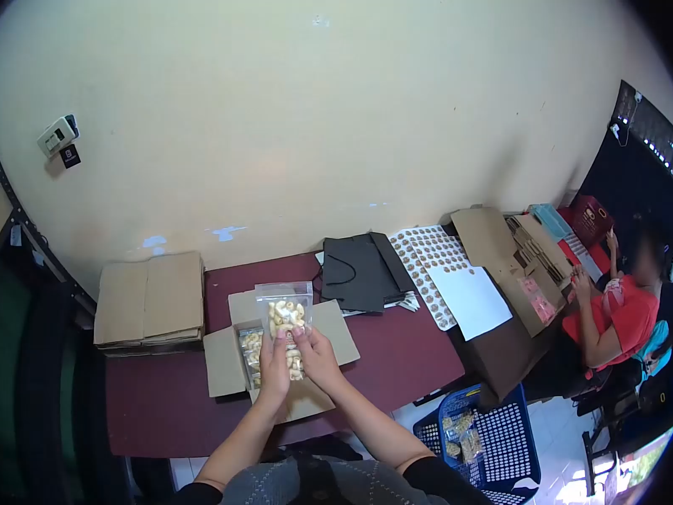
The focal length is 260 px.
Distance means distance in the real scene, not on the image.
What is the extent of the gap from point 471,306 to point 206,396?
948mm

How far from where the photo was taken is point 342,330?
68.2 cm

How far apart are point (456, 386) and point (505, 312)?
0.527m

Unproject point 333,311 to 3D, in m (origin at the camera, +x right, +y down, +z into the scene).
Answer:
(-0.007, 0.161, 0.699)

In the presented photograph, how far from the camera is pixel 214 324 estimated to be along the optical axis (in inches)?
29.76

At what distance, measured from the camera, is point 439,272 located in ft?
3.208

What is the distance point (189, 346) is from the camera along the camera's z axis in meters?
0.593

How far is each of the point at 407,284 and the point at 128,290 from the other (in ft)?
3.134

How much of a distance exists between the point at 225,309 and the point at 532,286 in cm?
134.9

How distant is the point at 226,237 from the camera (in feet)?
2.642

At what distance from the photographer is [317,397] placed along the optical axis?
55.5 centimetres

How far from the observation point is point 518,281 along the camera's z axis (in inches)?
38.82

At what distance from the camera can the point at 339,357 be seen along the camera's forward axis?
0.653 m

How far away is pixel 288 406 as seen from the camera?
516 mm

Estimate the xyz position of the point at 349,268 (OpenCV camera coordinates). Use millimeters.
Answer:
(45, 54, 900)

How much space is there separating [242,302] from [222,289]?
0.198 m

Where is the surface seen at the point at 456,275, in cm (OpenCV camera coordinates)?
(49.9, 9.1, 98.1)

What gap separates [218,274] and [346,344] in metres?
0.525
